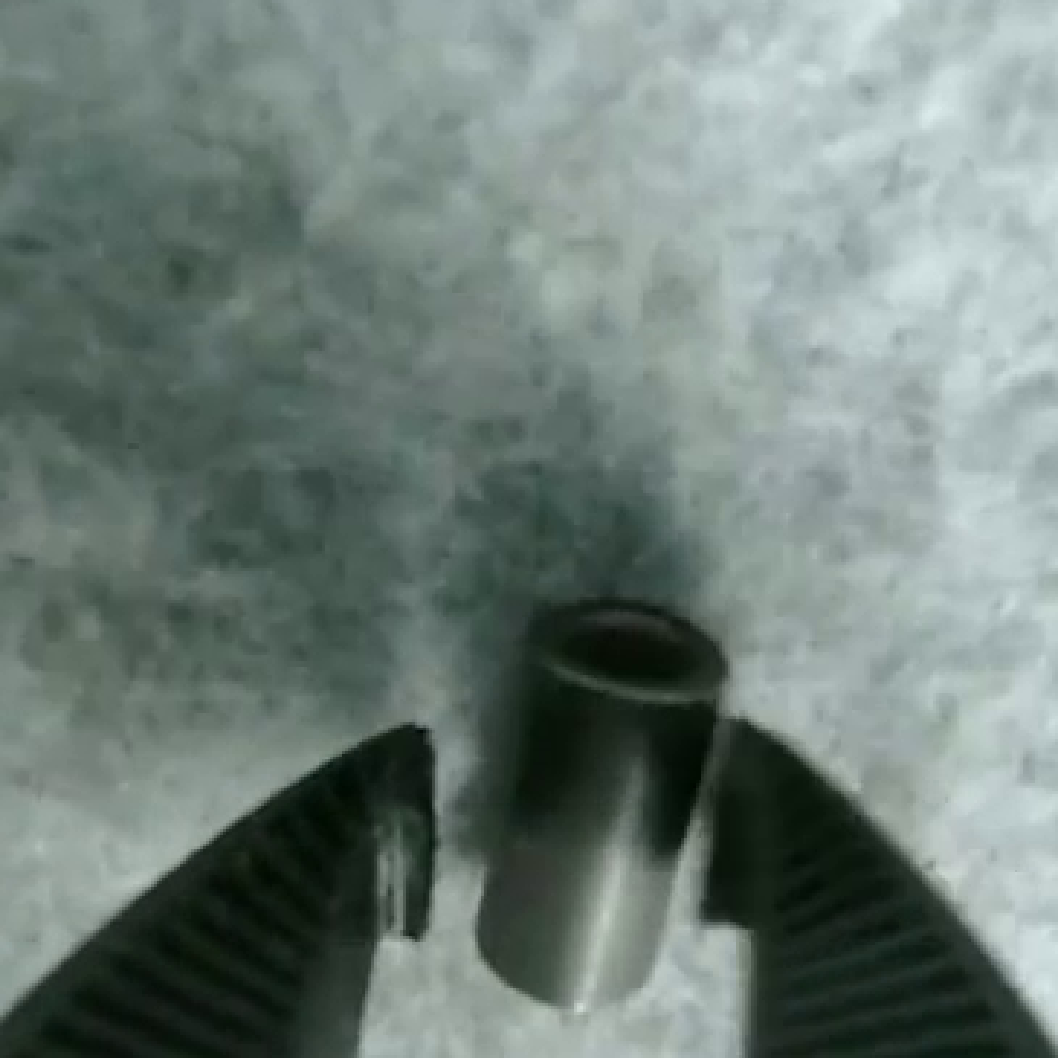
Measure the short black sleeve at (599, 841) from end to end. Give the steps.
Actual span ≈ 3.7 cm
Endpoints: (570, 1010), (642, 605)
Span in the image = √((642 − 570)² + (1010 − 605)²) = 411 px
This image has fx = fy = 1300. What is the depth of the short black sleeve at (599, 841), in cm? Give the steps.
Depth = focal length × actual span ÷ span in the image = 1300 × 3.7 ÷ 411 = 11.7 cm
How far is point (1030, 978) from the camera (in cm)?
13.5
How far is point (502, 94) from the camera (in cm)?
11.2
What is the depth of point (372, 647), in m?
0.127
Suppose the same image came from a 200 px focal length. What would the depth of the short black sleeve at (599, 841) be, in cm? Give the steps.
Depth = focal length × actual span ÷ span in the image = 200 × 3.7 ÷ 411 = 1.8 cm
